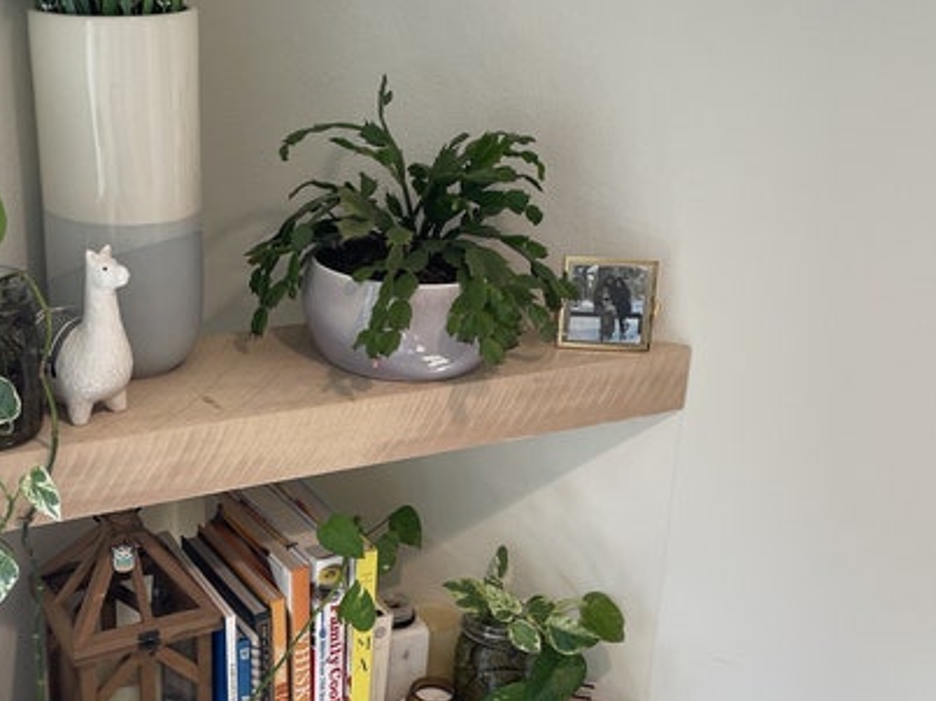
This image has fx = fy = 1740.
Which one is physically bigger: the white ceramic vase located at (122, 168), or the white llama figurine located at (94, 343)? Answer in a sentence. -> Regardless of how they appear in the image, the bigger of the white ceramic vase located at (122, 168) and the white llama figurine located at (94, 343) is the white ceramic vase.
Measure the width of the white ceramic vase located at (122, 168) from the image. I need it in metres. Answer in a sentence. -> The true width of the white ceramic vase located at (122, 168) is 0.13 metres.
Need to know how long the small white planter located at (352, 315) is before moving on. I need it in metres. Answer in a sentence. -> Along its longest axis, the small white planter located at (352, 315) measures 0.16 metres.
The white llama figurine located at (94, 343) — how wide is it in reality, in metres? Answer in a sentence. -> The true width of the white llama figurine located at (94, 343) is 0.06 metres.
